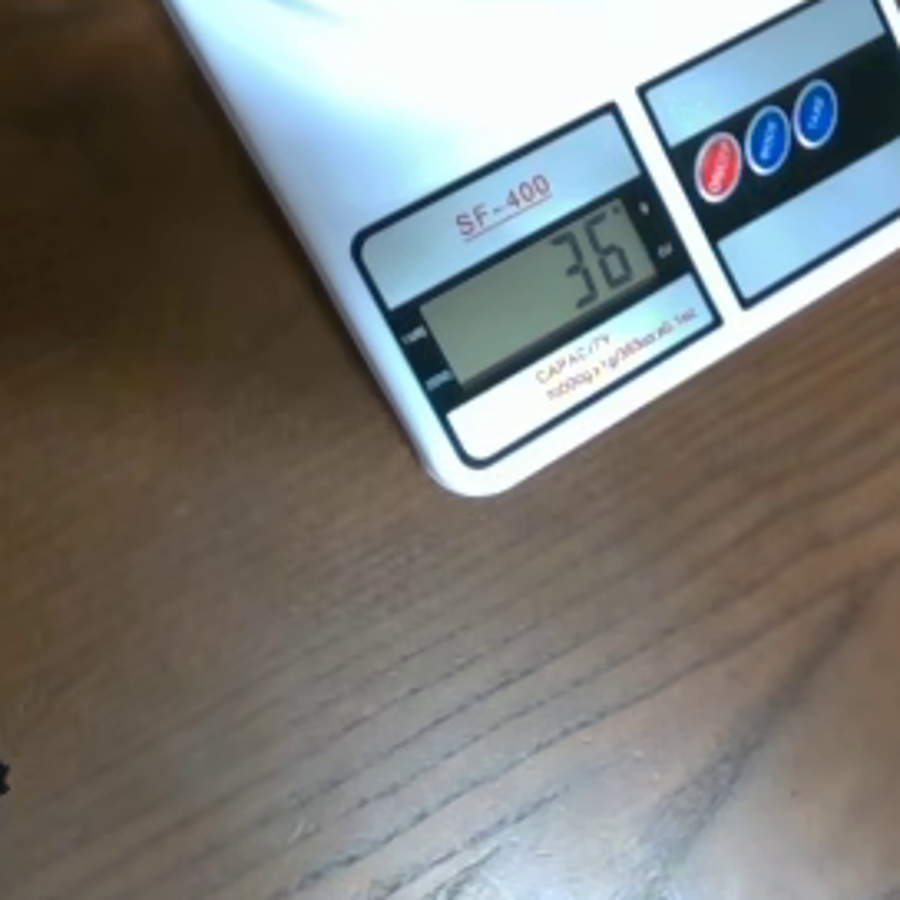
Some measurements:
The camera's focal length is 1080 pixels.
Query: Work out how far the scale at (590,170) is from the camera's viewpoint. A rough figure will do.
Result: About 23 centimeters.
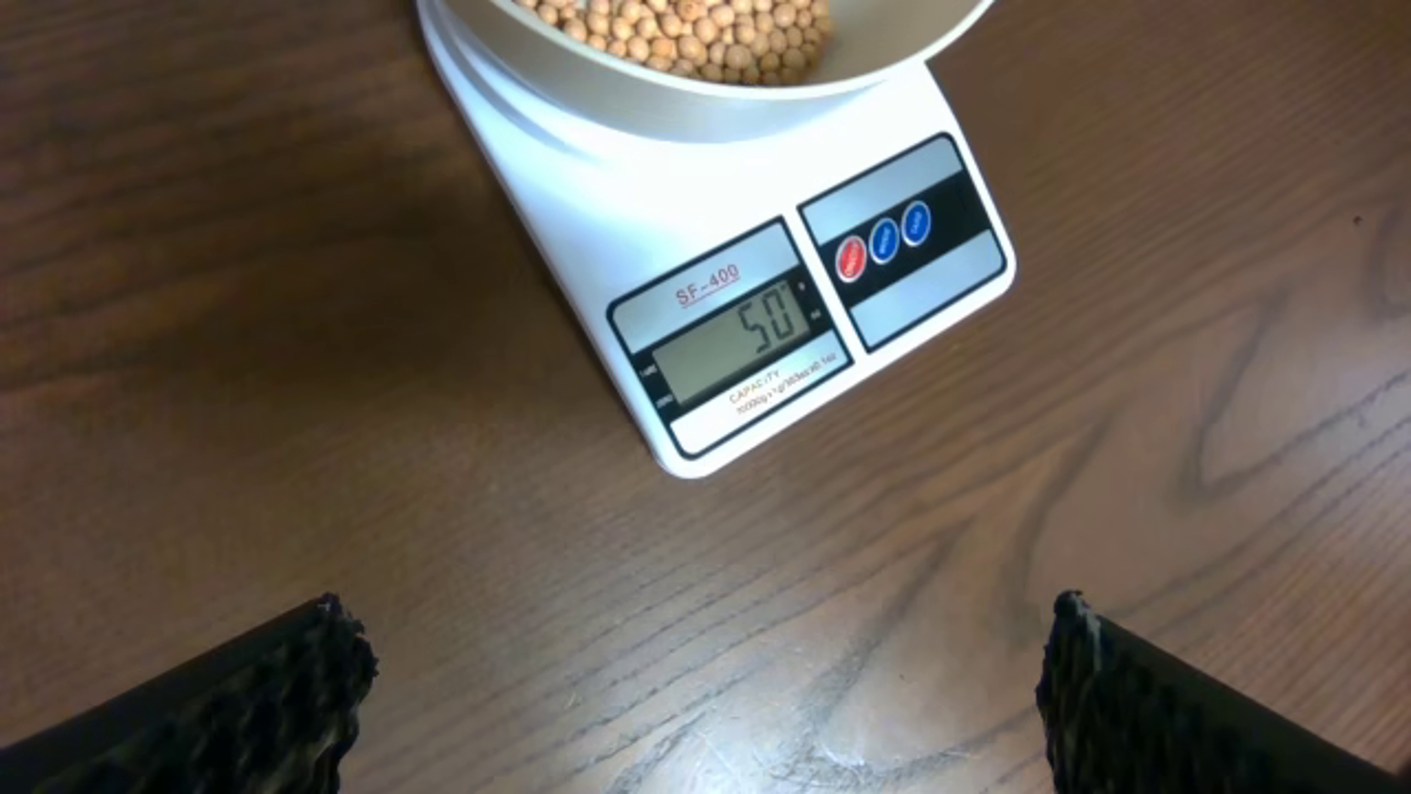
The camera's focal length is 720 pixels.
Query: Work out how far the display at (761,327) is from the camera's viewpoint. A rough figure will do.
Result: About 23 centimeters.
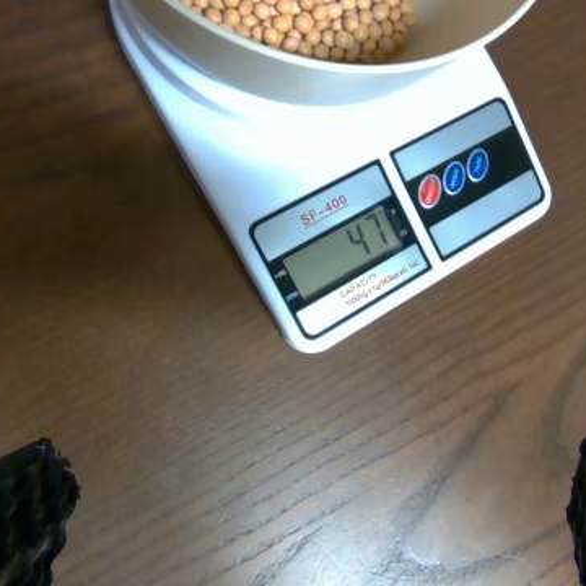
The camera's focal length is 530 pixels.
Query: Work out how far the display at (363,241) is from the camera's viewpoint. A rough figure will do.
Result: About 23 centimeters.
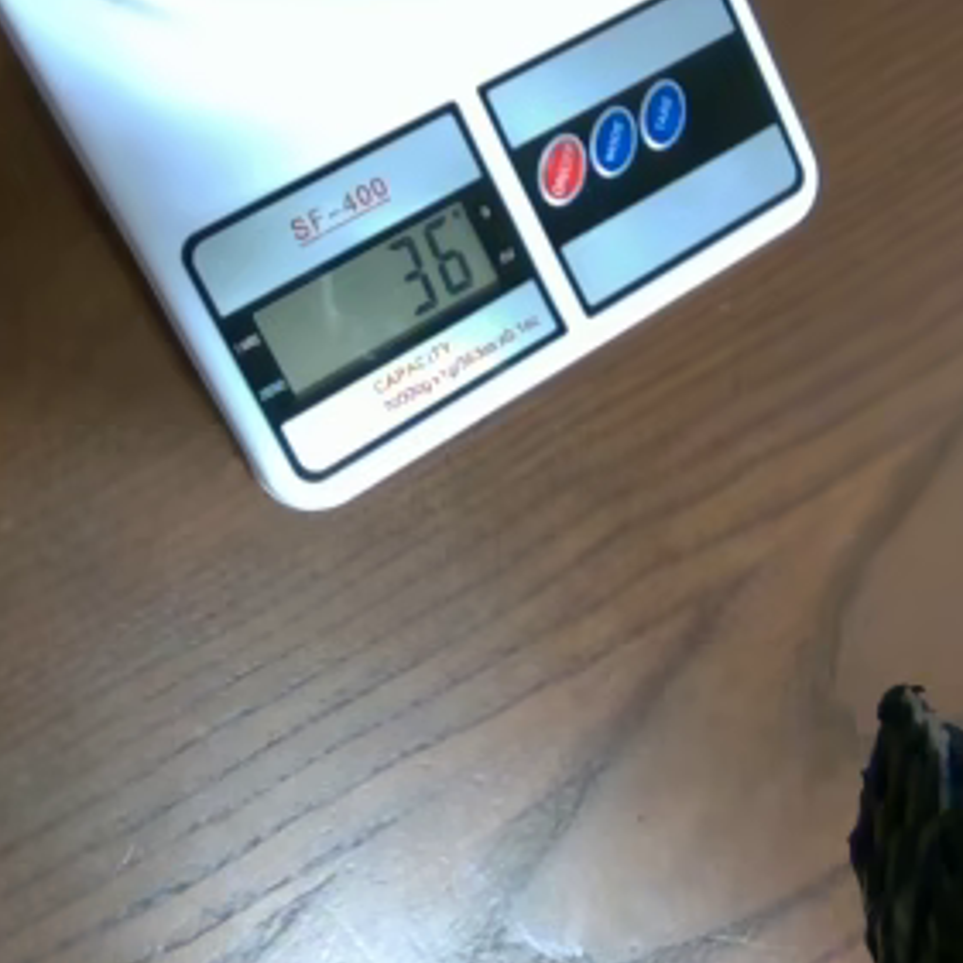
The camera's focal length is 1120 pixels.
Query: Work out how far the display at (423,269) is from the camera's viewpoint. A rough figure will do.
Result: About 23 centimeters.
